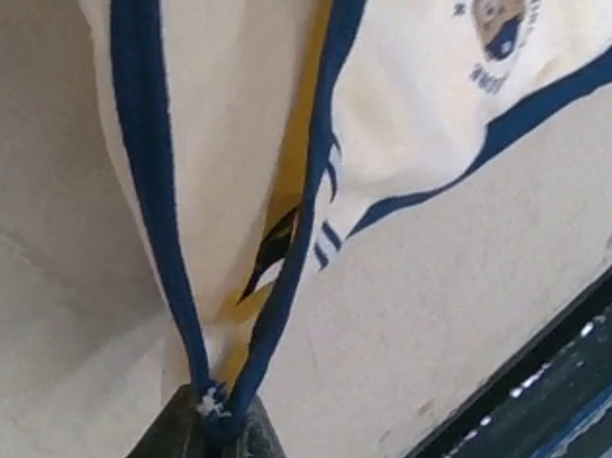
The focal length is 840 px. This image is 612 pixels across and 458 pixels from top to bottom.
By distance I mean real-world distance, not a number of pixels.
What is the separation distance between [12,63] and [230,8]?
0.158 ft

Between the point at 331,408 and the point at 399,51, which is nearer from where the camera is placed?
the point at 399,51

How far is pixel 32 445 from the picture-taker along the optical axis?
0.23 metres

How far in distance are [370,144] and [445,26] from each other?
0.04 m

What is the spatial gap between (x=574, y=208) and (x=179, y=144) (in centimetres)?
17.8

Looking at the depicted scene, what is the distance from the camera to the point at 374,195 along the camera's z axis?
0.23m

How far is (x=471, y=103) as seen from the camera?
0.769 ft

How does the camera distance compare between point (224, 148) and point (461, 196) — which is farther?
point (461, 196)

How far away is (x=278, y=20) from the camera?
0.19m

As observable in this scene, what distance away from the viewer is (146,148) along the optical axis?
17.3 centimetres

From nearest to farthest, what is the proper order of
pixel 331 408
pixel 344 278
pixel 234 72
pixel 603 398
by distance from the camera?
1. pixel 234 72
2. pixel 344 278
3. pixel 331 408
4. pixel 603 398

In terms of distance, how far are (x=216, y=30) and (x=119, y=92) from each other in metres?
0.03

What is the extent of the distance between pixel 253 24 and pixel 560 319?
0.761ft

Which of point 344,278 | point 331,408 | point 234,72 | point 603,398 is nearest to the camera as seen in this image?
point 234,72

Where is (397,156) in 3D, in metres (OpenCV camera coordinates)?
(0.024, -0.019, 0.223)

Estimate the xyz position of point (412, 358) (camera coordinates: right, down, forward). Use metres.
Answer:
(0.039, 0.048, 0.309)

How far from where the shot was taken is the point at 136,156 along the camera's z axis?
0.17 m

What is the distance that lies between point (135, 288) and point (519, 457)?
249 millimetres

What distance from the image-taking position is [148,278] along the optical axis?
219mm

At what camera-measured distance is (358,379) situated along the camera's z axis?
0.30 meters

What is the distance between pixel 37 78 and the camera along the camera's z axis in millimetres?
173

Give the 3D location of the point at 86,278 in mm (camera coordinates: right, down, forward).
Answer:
(-55, 13, 208)

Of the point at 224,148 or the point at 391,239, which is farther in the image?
the point at 391,239
